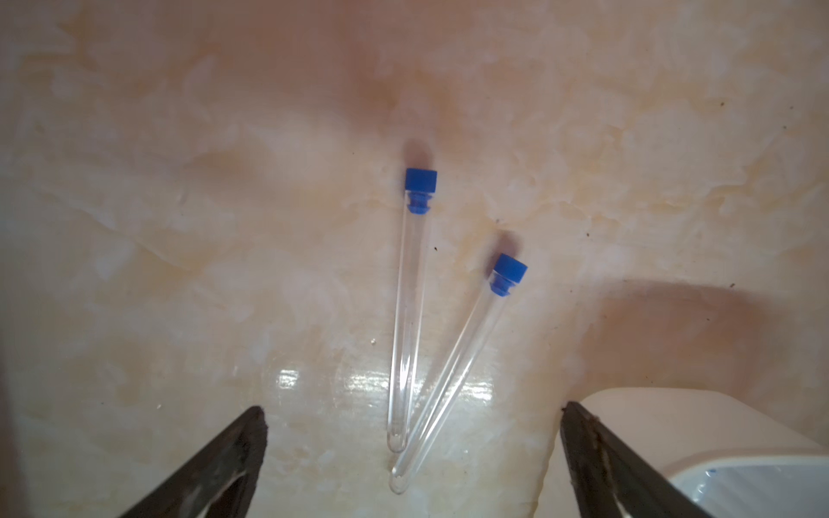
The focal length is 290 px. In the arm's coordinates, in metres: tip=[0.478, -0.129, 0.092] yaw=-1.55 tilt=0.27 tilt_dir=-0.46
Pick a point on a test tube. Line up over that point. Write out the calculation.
Test tube: pixel (507, 272)
Spot straight below the gripper: (393, 314)
Gap right in the image ≈ 0.062 m
Gap up in the image ≈ 0.025 m
Image right, in the arm's axes = (cos(yaw), sin(yaw)) = (cos(-1.55), sin(-1.55)) = (0.021, -1.000)
Image up, in the arm's axes = (-sin(yaw), cos(yaw)) = (1.000, 0.021)
Move = gap right · image right + gap up · image up = 0.062 · (0.021, -1.000) + 0.025 · (1.000, 0.021) = (0.026, -0.061) m
Goal = tip + move = (0.478, -0.129) + (0.026, -0.061) = (0.504, -0.190) m
Length of the move = √(0.026² + (-0.061)²) = 0.066 m
Lined up to begin with (within 0.02 m)? 0.066 ≥ 0.02, so no
